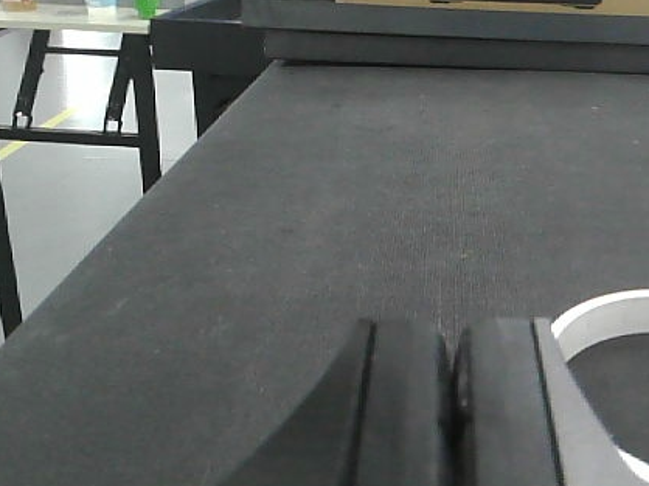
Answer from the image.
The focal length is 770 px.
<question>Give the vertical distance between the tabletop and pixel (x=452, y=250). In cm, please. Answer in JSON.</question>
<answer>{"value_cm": 0.0}</answer>
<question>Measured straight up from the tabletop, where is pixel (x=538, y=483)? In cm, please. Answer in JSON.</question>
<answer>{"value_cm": 18.3}</answer>
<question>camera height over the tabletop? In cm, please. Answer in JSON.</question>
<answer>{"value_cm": 24.1}</answer>
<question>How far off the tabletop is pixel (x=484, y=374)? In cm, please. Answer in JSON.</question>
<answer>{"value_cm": 18.3}</answer>
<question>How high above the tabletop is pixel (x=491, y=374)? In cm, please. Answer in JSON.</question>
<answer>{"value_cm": 18.3}</answer>
